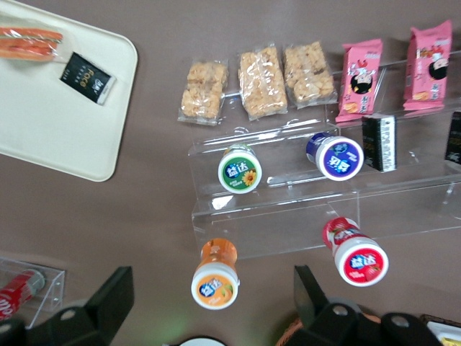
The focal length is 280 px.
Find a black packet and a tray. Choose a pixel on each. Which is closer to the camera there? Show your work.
Black packet: at (82, 76), depth ≈ 46.0 cm
Tray: at (53, 129), depth ≈ 51.1 cm
Comparison: 46.0 < 51.1
Closer to the camera: black packet
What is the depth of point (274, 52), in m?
0.45
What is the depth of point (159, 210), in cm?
54.4
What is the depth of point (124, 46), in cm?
47.4
